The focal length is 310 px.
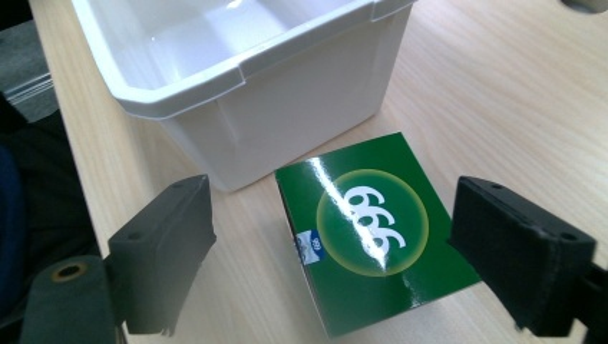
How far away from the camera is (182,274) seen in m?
0.078

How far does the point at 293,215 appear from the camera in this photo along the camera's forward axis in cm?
15.5

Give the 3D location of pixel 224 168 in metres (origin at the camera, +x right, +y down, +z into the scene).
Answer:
(-0.052, -0.002, 0.205)

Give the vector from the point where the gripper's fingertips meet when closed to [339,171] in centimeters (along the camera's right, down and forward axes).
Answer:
(1.0, -0.7, 5.2)

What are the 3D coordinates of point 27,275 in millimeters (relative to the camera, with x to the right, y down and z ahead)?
(-261, 99, 293)

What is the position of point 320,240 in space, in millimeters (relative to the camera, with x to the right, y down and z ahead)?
(8, 33, 149)

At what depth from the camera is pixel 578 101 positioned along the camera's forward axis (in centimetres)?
26.4

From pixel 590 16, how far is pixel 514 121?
16.3 cm

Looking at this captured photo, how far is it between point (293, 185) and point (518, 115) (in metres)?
0.219

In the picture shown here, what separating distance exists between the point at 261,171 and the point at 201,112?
0.297ft

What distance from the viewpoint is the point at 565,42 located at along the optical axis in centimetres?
29.6

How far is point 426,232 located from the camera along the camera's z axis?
14.7 centimetres

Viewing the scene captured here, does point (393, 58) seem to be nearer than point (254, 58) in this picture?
No

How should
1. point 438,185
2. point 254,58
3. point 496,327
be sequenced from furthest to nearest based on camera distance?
point 438,185, point 496,327, point 254,58

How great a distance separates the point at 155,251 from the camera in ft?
0.211

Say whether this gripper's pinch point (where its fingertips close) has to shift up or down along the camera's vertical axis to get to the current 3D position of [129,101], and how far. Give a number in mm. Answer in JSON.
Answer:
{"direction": "up", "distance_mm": 36}

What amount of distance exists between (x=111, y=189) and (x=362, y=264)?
0.216 metres

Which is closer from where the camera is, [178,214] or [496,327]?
[178,214]

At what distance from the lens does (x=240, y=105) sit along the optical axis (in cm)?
16.1

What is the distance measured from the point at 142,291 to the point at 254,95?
0.115m

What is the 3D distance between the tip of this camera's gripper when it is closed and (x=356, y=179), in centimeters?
5.2

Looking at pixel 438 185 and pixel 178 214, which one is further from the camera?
pixel 438 185

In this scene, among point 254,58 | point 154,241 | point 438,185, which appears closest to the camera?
point 154,241

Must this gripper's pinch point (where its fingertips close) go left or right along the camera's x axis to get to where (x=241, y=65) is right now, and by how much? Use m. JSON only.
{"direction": "left", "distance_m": 0.036}

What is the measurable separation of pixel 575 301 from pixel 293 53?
0.131 metres

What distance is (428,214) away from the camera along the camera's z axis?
0.496 ft

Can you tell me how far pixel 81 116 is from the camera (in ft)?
0.957
